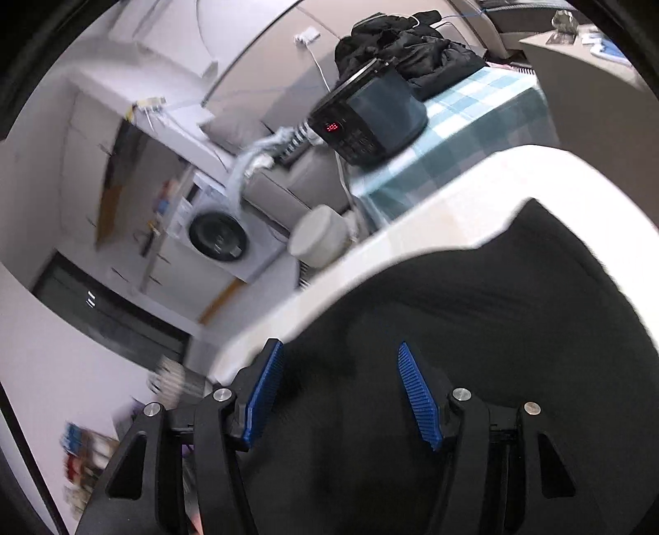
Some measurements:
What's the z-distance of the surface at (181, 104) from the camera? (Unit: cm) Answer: 137.4 cm.
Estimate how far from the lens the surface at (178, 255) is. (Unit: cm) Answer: Its depth is about 213.5 cm.
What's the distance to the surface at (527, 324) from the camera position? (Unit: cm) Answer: I'd estimate 11.8 cm.
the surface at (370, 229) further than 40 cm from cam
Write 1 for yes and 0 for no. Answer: 1
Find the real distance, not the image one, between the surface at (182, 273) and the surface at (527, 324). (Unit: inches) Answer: It comes to 110.6 in.
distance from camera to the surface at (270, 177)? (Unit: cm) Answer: 138.5 cm.
